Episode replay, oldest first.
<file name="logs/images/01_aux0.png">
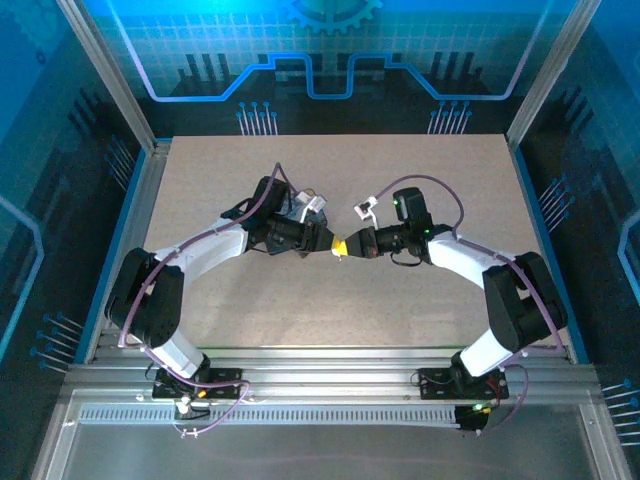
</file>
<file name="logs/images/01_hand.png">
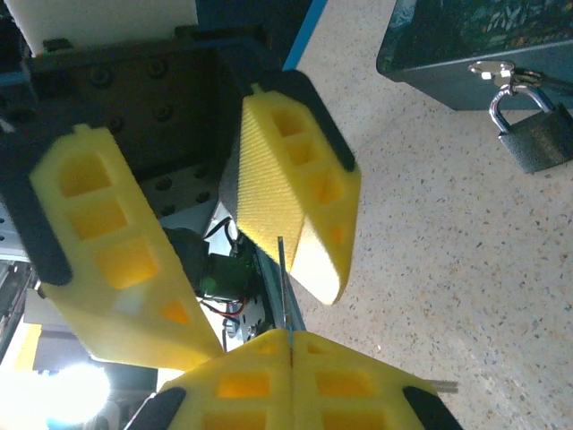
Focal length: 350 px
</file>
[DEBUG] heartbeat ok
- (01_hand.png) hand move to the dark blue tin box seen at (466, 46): 8.6 centimeters to the right / 7.3 centimeters up / 12.4 centimeters forward.
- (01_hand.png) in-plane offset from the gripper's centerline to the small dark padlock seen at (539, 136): 12.9 centimeters to the right / 3.1 centimeters up.
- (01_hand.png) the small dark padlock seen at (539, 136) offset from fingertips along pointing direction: 11.3 centimeters.
